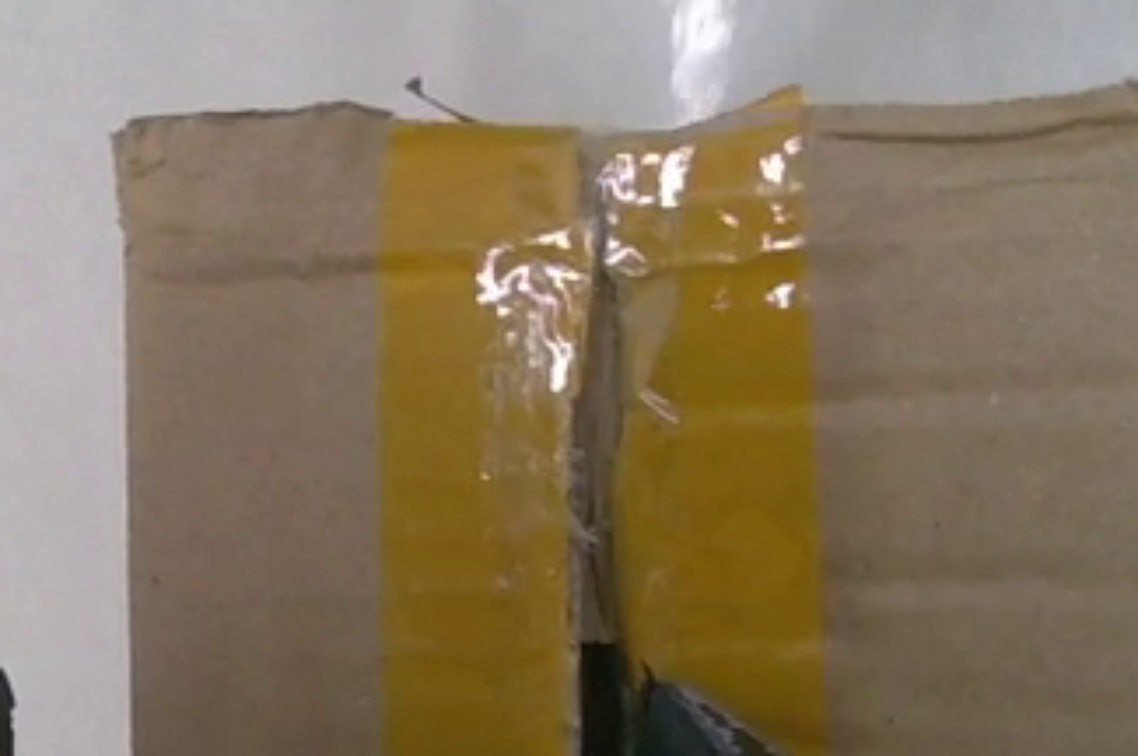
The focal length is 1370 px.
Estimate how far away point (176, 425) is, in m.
0.149
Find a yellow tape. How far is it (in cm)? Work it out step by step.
Pixel: (488, 250)
Edges: (386, 719), (576, 719)
Apparent size = 576 − 386 = 190 px
Real size ≈ 2.0 cm
Distance from the camera = focal length × real size ÷ apparent size = 1370 × 2.0 ÷ 190 = 14.4 cm
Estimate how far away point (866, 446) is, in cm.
13.8
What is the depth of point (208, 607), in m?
0.148
